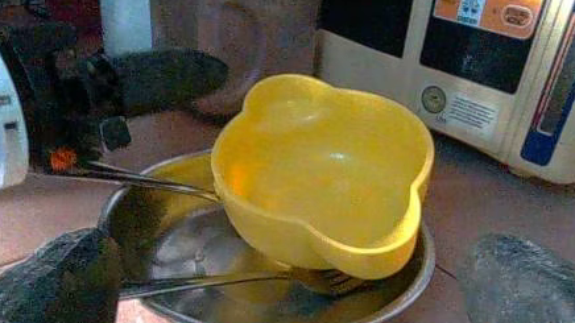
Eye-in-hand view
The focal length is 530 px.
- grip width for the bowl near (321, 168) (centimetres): 10.4
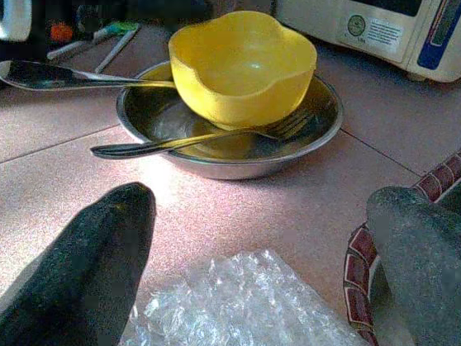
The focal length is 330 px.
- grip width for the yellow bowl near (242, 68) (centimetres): 10.3
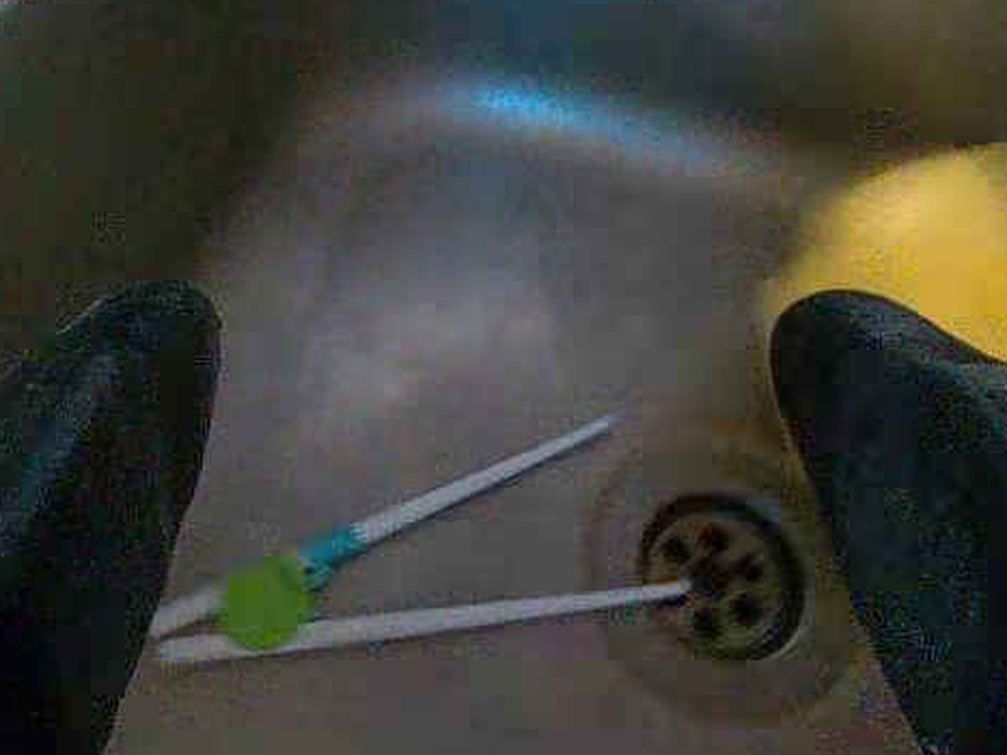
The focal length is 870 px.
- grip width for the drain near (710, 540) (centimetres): 4.8
